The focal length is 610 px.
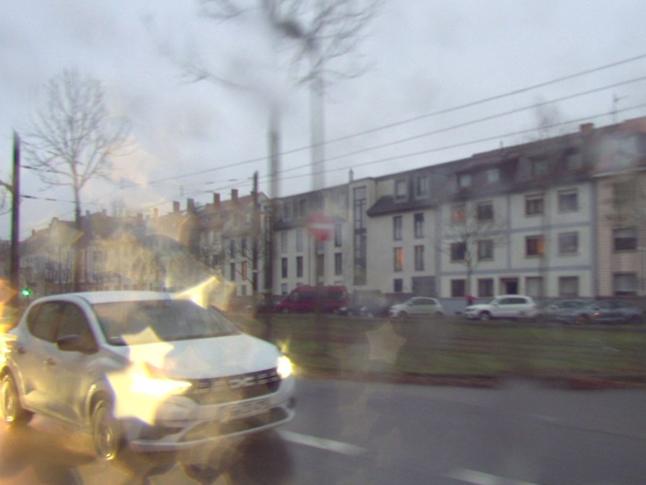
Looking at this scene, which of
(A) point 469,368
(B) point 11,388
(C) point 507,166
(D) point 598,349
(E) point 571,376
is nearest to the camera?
(B) point 11,388

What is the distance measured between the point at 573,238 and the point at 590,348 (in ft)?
108

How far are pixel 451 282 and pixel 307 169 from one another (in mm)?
40418

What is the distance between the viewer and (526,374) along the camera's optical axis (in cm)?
872

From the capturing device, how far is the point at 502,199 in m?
46.6

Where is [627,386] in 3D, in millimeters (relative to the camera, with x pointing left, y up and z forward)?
(-4235, -1936, 7934)

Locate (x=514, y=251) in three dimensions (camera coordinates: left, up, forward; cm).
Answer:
(-1472, -61, 4550)

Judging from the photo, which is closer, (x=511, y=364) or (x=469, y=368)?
(x=469, y=368)

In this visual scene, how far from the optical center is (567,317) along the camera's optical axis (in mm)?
29508

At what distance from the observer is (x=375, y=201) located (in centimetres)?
1160

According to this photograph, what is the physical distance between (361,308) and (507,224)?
123 ft

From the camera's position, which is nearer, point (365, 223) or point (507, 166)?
point (365, 223)

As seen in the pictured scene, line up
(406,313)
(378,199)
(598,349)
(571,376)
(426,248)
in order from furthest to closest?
(426,248) > (406,313) > (598,349) > (378,199) > (571,376)

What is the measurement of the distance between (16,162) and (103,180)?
6.37m

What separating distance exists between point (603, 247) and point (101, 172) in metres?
31.3

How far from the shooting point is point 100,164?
1035 inches

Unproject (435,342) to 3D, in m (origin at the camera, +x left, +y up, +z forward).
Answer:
(-3.27, -2.79, 17.20)

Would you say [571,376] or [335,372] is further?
[335,372]

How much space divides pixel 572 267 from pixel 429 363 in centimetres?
3455

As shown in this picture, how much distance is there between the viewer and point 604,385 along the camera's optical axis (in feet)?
26.0

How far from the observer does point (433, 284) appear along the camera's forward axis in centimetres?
5236

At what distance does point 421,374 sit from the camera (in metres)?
9.33

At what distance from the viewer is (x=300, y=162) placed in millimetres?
11760
